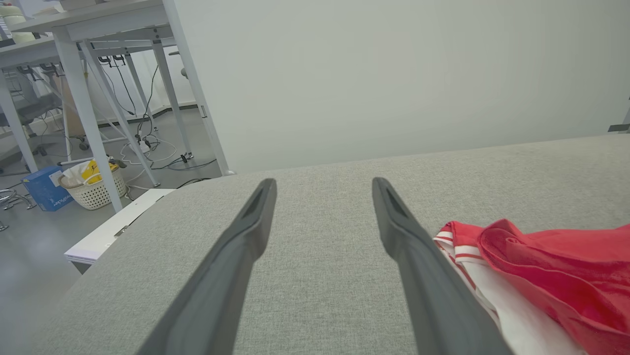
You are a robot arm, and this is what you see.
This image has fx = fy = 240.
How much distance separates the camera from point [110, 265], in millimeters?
Approx. 320 millimeters
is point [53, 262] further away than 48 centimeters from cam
Yes
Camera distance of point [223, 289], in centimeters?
Approx. 6.1 centimeters
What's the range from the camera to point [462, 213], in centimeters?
Approx. 29.3 centimeters
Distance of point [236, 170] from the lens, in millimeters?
Approx. 784 millimeters
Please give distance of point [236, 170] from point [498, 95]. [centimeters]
Approx. 78.2 centimeters
